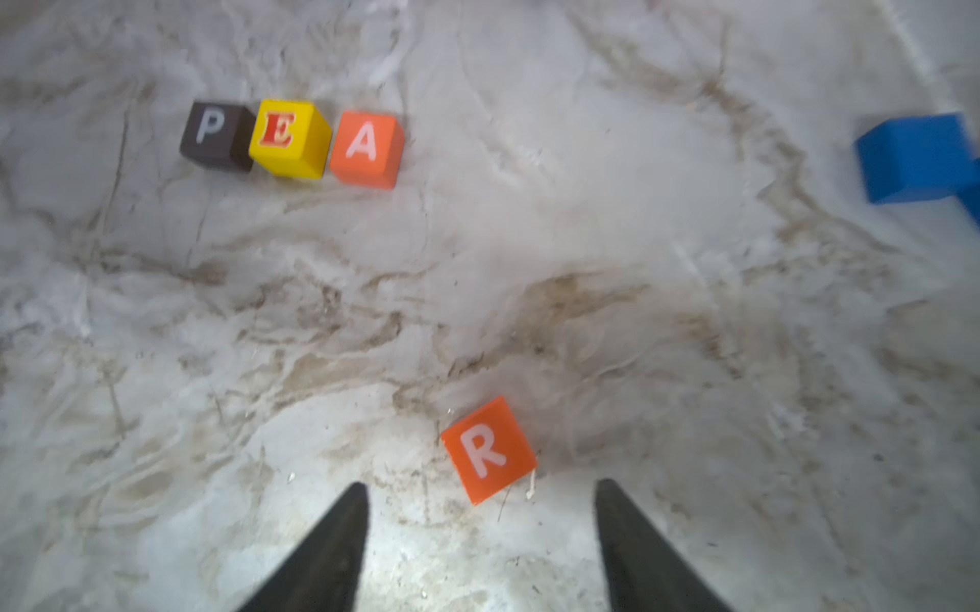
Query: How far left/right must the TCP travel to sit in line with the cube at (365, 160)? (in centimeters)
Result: 5.9 left
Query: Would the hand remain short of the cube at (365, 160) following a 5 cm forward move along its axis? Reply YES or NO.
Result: YES
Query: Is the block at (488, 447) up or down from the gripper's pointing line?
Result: down
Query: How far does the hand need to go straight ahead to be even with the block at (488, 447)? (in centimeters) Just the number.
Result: 3.8
